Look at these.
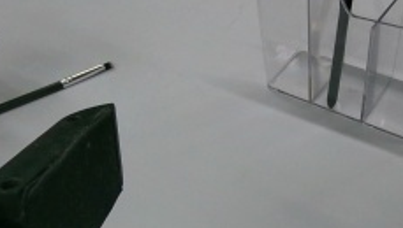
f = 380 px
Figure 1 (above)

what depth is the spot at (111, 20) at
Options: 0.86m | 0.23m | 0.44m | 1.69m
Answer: 0.44m
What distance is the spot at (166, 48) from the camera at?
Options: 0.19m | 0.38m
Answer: 0.38m
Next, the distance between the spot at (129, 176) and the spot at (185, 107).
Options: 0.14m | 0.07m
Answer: 0.07m
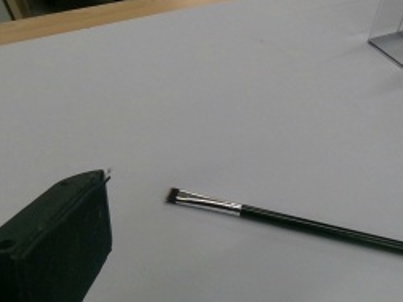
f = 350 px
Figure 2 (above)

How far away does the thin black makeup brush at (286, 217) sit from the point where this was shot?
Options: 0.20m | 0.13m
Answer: 0.20m
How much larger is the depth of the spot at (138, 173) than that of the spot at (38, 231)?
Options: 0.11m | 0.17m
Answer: 0.17m
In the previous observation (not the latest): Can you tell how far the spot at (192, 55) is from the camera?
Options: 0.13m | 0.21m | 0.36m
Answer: 0.36m
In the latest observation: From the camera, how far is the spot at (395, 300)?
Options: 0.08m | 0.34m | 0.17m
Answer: 0.17m
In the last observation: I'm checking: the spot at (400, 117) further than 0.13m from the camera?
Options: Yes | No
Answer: Yes
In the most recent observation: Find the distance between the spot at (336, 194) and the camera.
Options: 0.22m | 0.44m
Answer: 0.22m
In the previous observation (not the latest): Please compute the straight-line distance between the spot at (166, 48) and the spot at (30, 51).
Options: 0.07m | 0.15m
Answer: 0.15m
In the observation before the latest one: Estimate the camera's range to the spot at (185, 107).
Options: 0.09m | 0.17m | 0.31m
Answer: 0.31m
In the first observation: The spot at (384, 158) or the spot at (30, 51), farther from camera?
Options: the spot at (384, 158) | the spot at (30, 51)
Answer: the spot at (30, 51)
